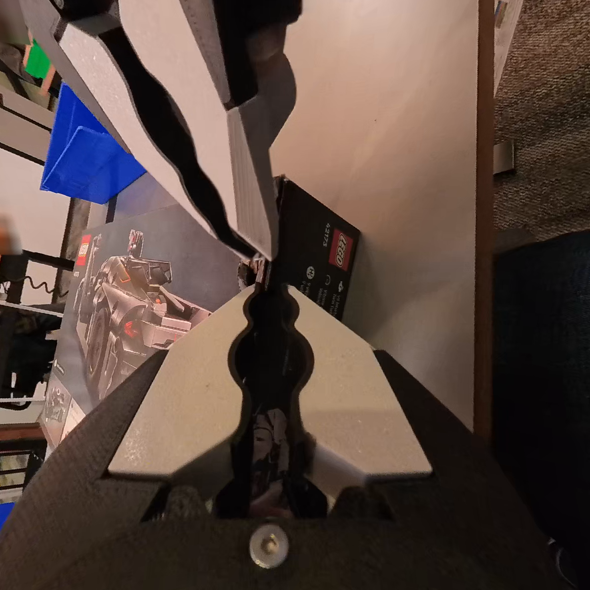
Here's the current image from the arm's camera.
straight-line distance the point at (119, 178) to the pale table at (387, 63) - 455 millimetres
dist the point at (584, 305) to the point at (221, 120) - 180 millimetres
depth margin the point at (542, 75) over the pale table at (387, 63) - 610 millimetres
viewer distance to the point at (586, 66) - 782 millimetres
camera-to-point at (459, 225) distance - 169 millimetres
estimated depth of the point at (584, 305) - 164 millimetres
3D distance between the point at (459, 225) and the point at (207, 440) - 157 millimetres
